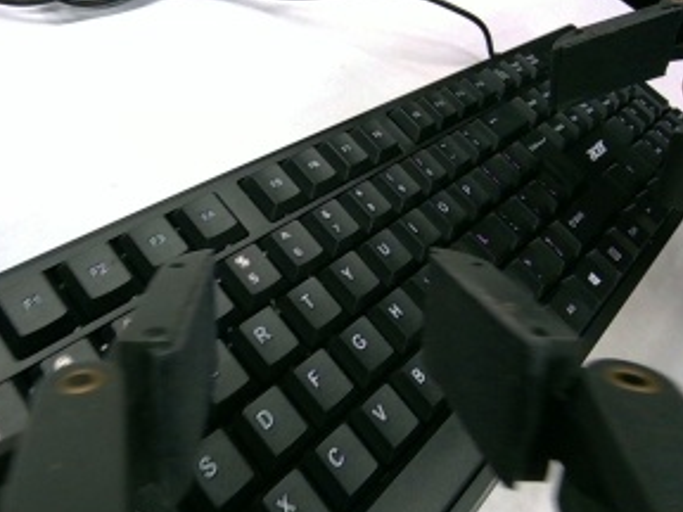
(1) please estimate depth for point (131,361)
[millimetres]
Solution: 67 mm
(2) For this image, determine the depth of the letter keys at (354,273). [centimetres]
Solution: 16.8 cm
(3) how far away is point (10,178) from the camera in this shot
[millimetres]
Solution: 161 mm
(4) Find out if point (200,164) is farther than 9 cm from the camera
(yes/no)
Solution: yes
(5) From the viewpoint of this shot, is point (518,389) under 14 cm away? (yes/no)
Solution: yes
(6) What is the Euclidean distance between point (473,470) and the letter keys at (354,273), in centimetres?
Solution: 6.7 cm
